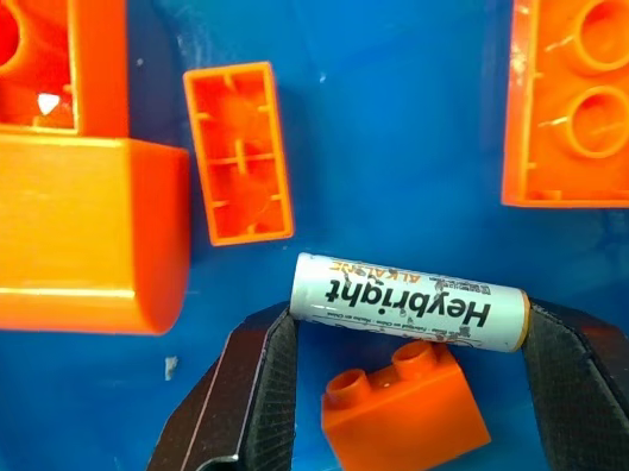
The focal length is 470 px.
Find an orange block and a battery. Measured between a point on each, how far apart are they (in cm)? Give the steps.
Orange block: pixel (397, 421), depth ≈ 9.8 cm
Battery: pixel (387, 300), depth ≈ 9.3 cm
Offset in the image plane ≈ 2.6 cm
Depth offset = 9.8 - 9.3 = 0.5 cm
Distance = √(offset in the image plane² + depth offset²) = √(2.6² + 0.5²) = 2.6 cm
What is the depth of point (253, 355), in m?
0.073
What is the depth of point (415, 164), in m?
0.100
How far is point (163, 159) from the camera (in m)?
0.085
